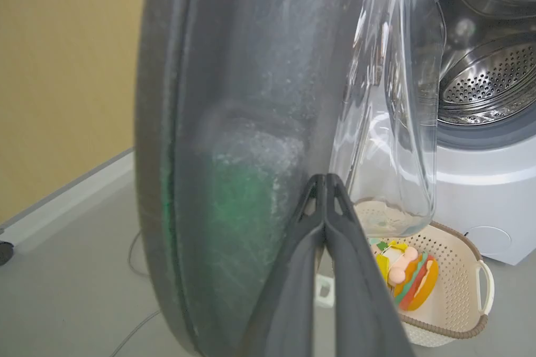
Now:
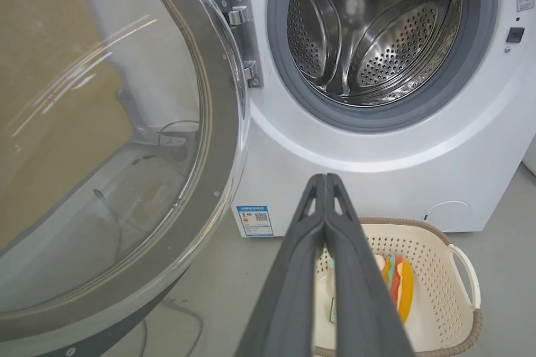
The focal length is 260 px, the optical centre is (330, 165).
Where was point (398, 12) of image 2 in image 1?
[504, 44]
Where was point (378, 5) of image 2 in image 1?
[487, 33]
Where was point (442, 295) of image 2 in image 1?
[458, 298]
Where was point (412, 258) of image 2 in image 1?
[442, 263]
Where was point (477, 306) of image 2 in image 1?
[485, 313]
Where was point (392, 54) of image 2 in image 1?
[485, 80]
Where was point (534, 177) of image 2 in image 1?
out of view
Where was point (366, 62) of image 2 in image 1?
[457, 80]
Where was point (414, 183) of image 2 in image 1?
[467, 200]
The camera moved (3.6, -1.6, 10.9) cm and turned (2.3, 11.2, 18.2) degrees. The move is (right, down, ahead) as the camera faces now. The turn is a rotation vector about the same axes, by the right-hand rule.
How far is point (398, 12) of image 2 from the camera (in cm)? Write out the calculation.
Same point in image 1: (504, 44)
Lens distortion: too large to triangulate
Depth by eye ≈ 62.7 cm
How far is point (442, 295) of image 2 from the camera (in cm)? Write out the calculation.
Same point in image 1: (458, 298)
Lens distortion: small
Corrected for the turn = (458, 298) rotated by (-2.3, -11.2, -18.2) degrees = (435, 263)
Parallax in y = 263 - 295 = -32 px
Pixels from centre = 263 - 165 = 98 px
Depth = (focal length * move down - pixels from centre * move ahead) / parallax = (260 * (-1.6) - 98 * 10.9) / (-32) = (-416 - 1068.2) / (-32) = -1484.2 / (-32) = 46.4 cm
